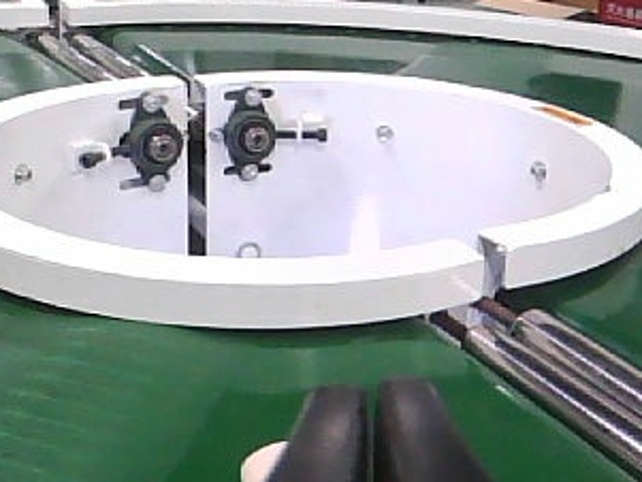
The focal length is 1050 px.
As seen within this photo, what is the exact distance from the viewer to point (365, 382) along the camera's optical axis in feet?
2.057

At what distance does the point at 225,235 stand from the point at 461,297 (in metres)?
0.556

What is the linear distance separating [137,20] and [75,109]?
24.47 inches

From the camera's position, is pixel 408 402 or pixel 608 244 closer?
pixel 408 402

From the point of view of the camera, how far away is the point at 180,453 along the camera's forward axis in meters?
0.554

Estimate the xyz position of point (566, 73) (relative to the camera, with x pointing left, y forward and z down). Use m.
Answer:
(-0.347, 1.473, -0.238)

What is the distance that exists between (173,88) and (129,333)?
513 mm

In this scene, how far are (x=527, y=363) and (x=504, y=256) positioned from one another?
0.093 meters

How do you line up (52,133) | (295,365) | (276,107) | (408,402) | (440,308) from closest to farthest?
(408,402), (295,365), (440,308), (52,133), (276,107)

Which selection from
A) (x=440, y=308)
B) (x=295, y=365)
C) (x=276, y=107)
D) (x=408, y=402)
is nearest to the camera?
(x=408, y=402)

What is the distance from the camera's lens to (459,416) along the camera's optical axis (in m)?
0.598

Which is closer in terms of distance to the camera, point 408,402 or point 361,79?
point 408,402

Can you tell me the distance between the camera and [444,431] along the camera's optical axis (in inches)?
4.25

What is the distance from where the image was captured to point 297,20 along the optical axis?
1.734 m

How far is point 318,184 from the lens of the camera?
121.7cm

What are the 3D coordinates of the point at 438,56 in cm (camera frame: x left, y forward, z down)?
(-17.5, 155.1, -27.5)

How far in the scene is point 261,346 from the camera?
0.661 metres

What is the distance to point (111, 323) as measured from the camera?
26.79 inches

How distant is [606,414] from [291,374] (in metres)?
0.185

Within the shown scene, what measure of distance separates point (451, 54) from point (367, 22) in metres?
0.223

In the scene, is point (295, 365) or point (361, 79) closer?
point (295, 365)

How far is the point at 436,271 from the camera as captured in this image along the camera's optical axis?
69.5cm

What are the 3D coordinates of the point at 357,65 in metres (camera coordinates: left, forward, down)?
(-0.051, 1.472, -0.248)
